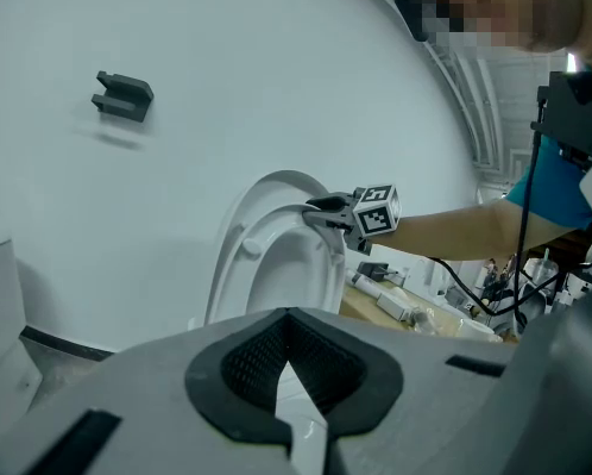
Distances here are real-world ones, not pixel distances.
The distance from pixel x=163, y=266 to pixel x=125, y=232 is 17.0 cm.
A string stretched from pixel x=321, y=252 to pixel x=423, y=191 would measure 128.0 cm.
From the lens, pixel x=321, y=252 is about 54.1 cm away.
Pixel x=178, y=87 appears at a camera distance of 39.0 cm.
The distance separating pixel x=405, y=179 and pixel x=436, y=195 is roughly 69.6 cm.
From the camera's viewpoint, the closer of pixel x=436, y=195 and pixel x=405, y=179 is pixel x=405, y=179.
